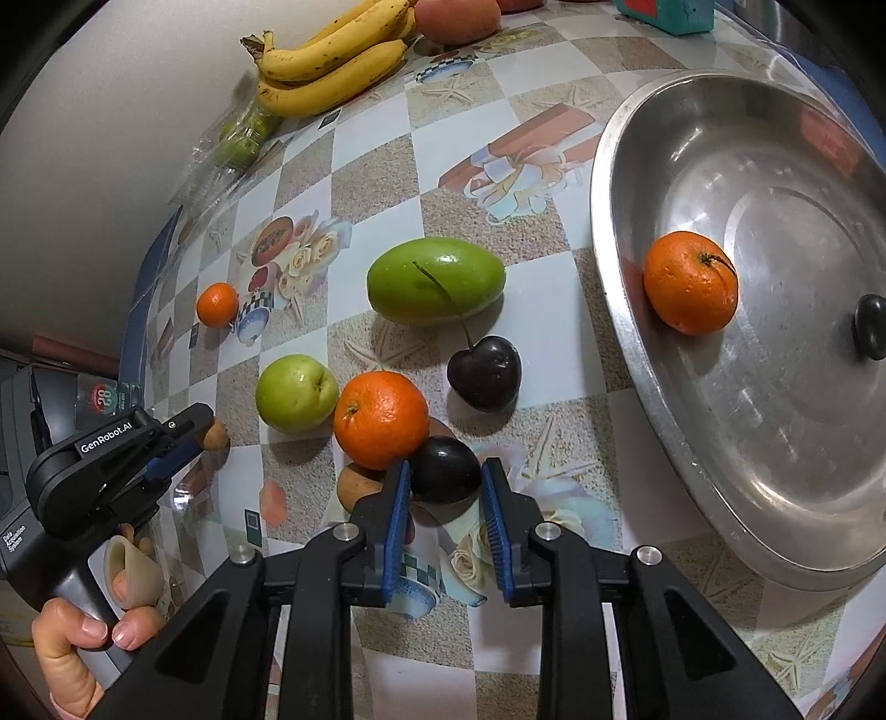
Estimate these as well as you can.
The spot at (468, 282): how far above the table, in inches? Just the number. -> 0.9
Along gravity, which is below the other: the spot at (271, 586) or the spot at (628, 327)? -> spot at (628, 327)
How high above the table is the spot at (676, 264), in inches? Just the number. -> 1.1
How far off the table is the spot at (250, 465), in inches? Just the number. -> 0.0
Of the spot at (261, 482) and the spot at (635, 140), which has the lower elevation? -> spot at (261, 482)
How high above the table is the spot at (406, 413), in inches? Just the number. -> 0.9
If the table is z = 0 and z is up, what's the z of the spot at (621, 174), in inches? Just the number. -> 1.1
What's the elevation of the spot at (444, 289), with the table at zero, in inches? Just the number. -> 1.1
